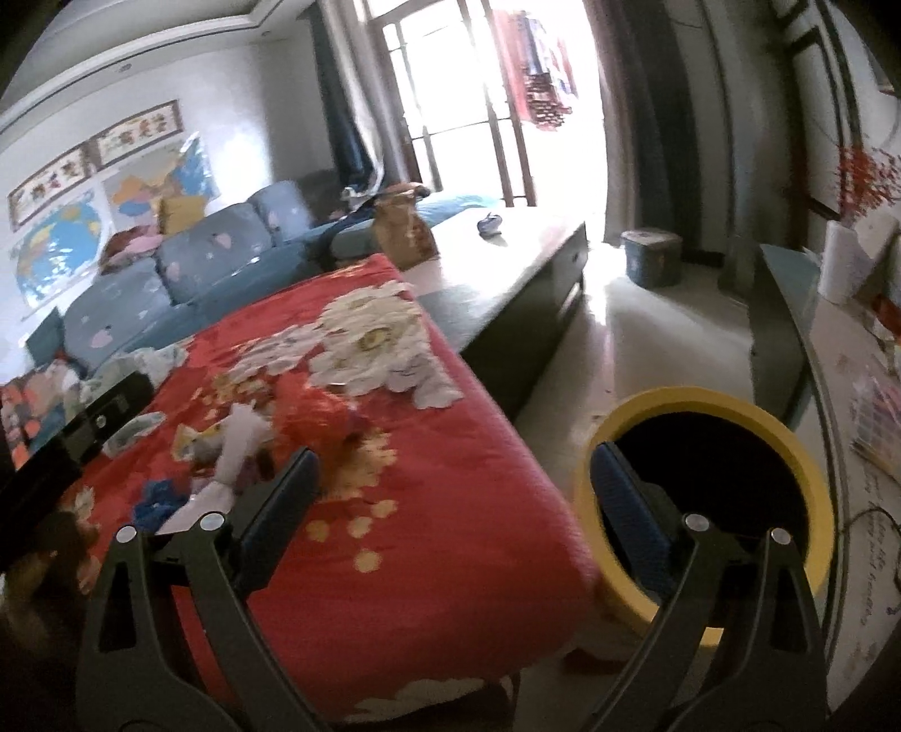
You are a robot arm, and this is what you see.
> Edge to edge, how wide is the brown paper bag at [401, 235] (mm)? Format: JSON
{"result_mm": 166}
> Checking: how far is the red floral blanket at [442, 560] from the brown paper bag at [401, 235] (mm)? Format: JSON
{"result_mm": 1020}
